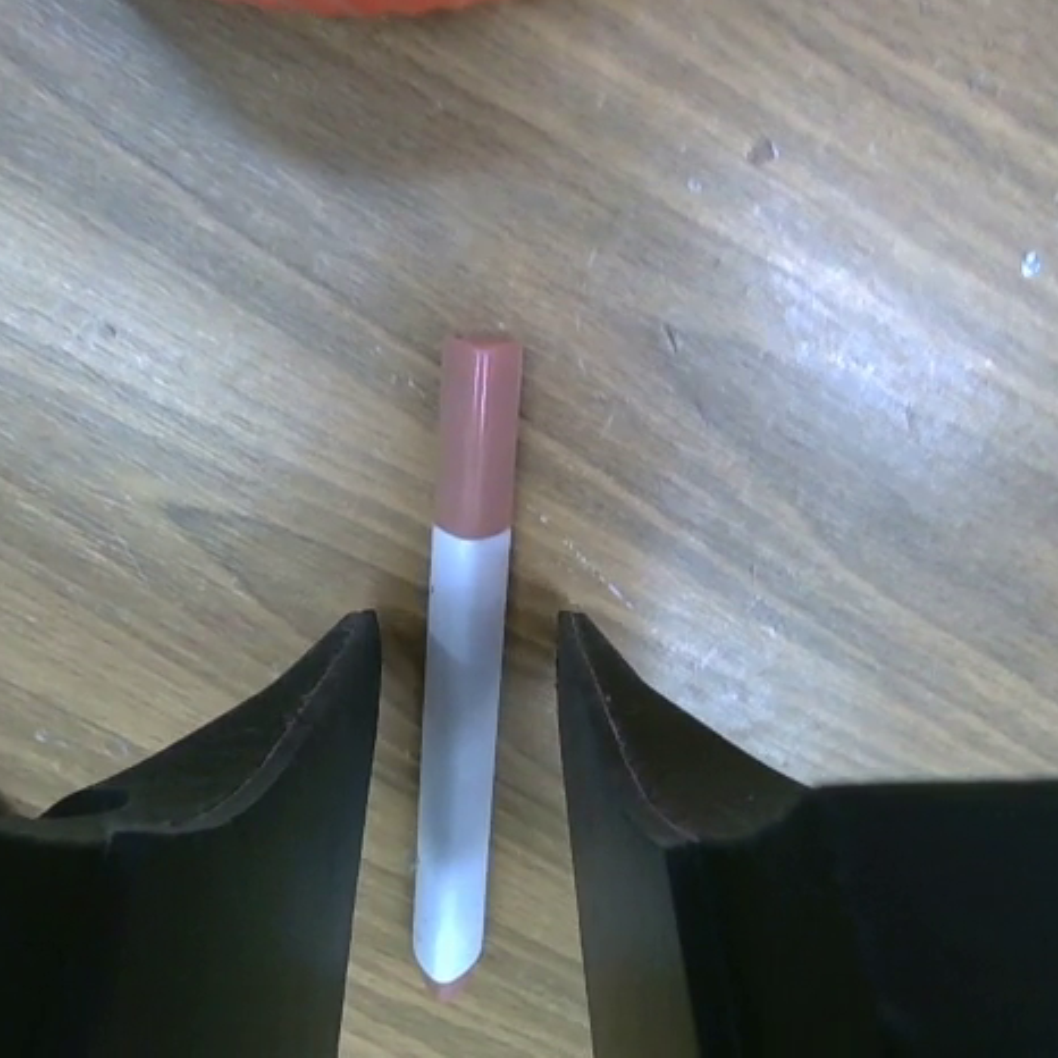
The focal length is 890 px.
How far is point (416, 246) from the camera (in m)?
0.137
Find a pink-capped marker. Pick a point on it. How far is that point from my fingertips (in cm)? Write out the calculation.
Where the fingertips would meet: pixel (464, 636), depth ~ 14.9 cm
Pink-capped marker: pixel (482, 364), depth ~ 13.4 cm
Ahead = object depth - fingertip depth = 13.4 - 14.9 = -1.5 cm
Right of the fingertips ~ 0.3 cm
Down from the fingertips ~ -4.3 cm
Straight-line distance = sqrt(ahead**2 + right**2 + down**2) = sqrt((-1.5)**2 + 0.3**2 + (-4.3)**2) = 4.6 cm
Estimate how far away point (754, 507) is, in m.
0.149
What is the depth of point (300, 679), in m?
0.113
